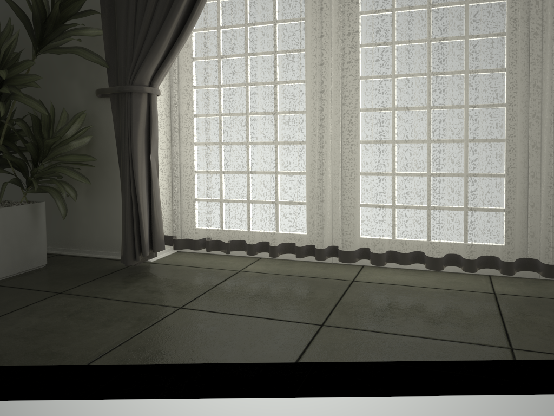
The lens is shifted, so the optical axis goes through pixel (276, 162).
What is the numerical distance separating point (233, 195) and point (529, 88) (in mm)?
1444

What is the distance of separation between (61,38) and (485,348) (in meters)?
2.36

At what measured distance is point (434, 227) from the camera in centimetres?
207

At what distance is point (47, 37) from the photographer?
2.39 meters

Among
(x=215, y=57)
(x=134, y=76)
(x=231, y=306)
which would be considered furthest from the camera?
(x=215, y=57)

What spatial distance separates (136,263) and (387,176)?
50.7 inches

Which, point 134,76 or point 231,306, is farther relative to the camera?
point 134,76

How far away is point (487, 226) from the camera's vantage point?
6.86 feet

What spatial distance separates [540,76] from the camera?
2.00 m

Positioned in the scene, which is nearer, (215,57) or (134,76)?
(134,76)

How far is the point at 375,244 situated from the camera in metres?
2.16

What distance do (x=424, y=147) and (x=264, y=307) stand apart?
1000mm

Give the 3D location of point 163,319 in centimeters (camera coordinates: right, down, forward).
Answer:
(-43, 59, 180)

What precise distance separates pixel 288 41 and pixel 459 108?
2.85 feet

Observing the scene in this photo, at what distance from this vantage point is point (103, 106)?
278 centimetres

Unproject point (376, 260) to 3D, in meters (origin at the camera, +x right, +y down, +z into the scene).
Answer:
(0.45, 0.44, 2.16)

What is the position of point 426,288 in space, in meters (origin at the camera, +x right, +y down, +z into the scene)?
(0.67, 0.56, 2.13)

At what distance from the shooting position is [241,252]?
2782mm

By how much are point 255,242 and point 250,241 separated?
0.03 metres

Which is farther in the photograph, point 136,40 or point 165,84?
point 165,84

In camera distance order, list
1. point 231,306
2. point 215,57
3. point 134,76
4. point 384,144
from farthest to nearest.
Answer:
point 215,57, point 134,76, point 384,144, point 231,306

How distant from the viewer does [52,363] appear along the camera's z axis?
56.6 inches

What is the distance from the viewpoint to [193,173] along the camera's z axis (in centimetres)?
251
